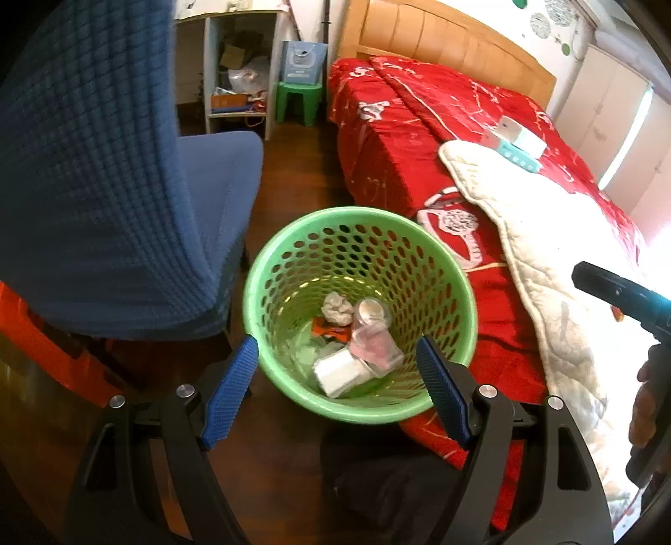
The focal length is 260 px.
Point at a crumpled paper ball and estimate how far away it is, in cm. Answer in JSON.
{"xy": [335, 307], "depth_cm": 46.0}
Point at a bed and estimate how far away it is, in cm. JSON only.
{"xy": [419, 138], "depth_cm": 53.9}
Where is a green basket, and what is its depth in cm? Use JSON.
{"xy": [269, 268], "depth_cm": 29.2}
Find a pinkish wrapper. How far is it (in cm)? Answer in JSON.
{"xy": [373, 348], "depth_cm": 40.5}
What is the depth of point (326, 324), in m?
0.479
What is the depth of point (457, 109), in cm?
64.7
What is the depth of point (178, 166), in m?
0.115
